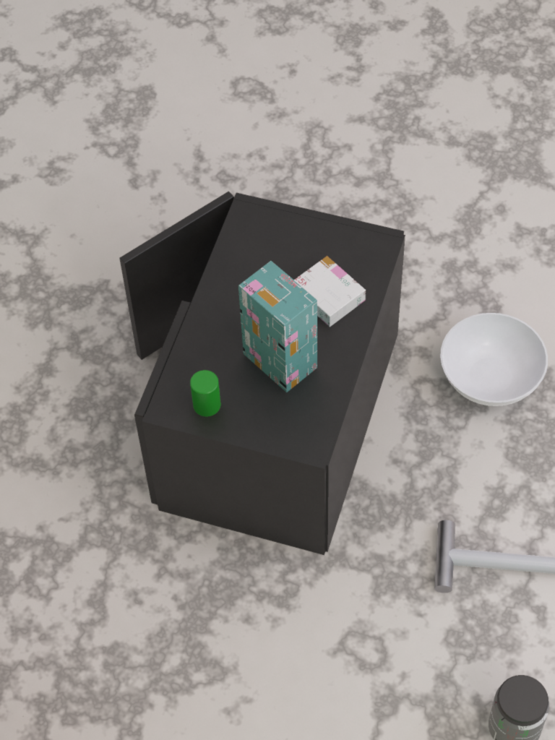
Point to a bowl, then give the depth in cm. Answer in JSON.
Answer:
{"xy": [493, 358], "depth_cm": 258.5}

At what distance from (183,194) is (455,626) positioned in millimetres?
938

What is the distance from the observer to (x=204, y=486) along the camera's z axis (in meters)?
2.333

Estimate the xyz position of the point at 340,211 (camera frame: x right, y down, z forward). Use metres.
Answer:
(0.112, -0.280, 2.763)

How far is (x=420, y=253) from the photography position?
2710 mm

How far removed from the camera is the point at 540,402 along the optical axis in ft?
8.339

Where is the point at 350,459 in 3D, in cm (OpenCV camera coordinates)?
(11.1, 13.7, 239.7)

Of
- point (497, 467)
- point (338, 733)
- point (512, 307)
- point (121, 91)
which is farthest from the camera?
point (121, 91)

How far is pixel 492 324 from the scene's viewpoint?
257.8 cm

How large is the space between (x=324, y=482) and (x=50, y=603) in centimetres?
48.3

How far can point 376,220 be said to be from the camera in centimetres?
275.0

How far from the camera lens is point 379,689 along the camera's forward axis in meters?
2.286

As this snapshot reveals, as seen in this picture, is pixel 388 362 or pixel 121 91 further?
pixel 121 91

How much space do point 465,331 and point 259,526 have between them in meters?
0.489

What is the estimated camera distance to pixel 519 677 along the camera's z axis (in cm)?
217.2

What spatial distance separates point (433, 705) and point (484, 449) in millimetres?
439

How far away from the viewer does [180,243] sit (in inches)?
95.74

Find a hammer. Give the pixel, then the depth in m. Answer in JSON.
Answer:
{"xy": [478, 559], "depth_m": 2.368}

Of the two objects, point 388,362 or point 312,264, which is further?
point 388,362
